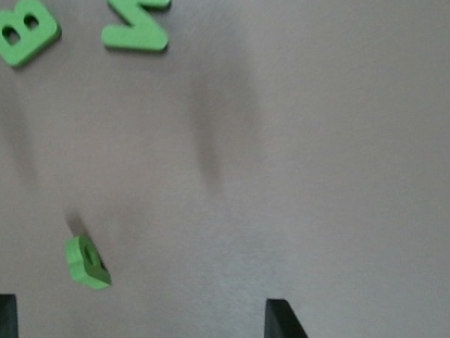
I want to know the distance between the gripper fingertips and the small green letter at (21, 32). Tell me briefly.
About 14.3 cm.

